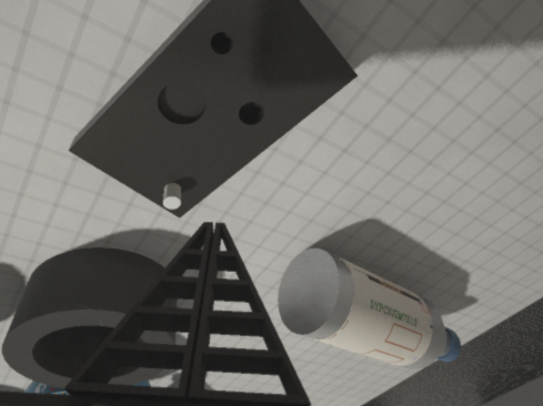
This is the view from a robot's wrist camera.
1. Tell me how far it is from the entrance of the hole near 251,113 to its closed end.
1 centimetre
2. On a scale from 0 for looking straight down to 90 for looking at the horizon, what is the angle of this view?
45°
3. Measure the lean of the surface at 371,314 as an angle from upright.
45°
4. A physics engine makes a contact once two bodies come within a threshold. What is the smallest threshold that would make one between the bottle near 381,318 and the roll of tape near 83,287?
8 centimetres
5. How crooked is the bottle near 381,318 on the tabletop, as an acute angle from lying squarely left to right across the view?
40°
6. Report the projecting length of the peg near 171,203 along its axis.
1 centimetre
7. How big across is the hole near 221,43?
1 centimetre
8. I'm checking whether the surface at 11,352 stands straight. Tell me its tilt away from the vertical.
90°
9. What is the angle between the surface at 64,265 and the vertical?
0°
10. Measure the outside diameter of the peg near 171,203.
1 centimetre
